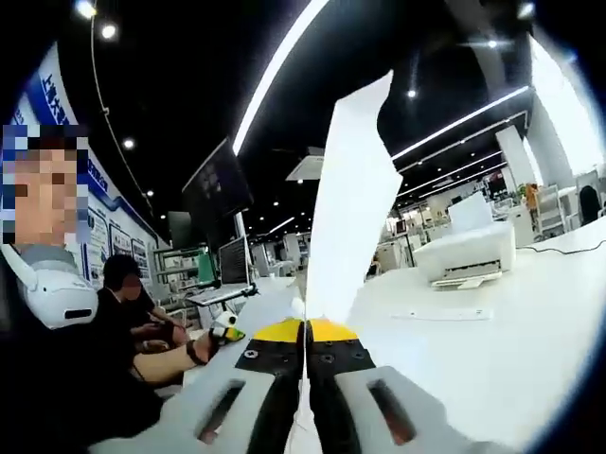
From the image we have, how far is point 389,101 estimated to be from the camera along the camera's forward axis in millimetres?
2331

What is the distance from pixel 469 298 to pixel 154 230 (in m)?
5.737

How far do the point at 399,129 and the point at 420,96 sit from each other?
35.56 inches

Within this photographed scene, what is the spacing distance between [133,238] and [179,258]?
66.33 inches

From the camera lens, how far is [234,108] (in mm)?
2014

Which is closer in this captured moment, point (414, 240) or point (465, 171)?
point (414, 240)

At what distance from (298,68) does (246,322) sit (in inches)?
91.67

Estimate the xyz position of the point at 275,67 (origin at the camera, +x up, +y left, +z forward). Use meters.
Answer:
(1.423, 0.253, 1.306)

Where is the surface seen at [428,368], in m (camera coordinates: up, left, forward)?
(-0.228, -0.204, 0.217)

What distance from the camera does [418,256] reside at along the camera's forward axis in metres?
0.680

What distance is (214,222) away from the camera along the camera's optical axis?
1.023 meters

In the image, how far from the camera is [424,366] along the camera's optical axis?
22.7 centimetres

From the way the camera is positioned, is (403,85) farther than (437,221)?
No

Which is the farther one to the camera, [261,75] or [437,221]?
[437,221]

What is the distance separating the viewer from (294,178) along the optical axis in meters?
3.858

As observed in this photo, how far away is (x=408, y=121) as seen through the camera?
9.197ft

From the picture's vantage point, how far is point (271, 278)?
274.9 centimetres
